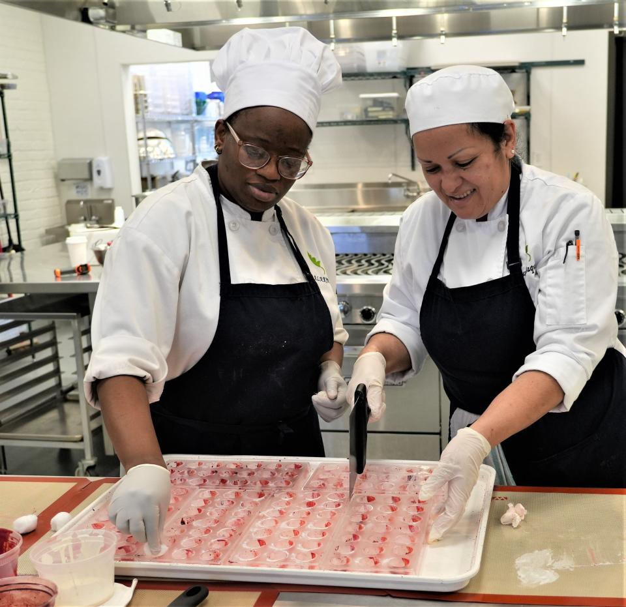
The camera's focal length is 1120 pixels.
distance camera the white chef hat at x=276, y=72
Around 209.8 cm.
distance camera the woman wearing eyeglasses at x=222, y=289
Around 212.8 cm.
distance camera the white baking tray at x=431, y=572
Around 172.6 cm.
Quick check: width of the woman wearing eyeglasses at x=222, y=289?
roughly 45.6 cm
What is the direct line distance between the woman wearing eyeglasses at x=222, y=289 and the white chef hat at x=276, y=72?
Estimated: 42.2 cm.
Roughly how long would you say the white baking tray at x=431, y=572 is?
I'd put the white baking tray at x=431, y=572 at 66.0 cm.
